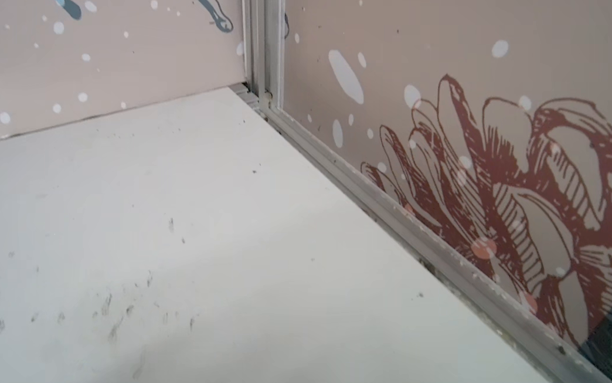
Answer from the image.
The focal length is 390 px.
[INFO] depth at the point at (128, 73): 46.1 cm
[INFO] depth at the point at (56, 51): 40.7 cm
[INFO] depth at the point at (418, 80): 35.6 cm
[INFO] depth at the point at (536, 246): 30.8 cm
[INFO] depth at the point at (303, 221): 31.0 cm
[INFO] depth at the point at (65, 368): 19.7 cm
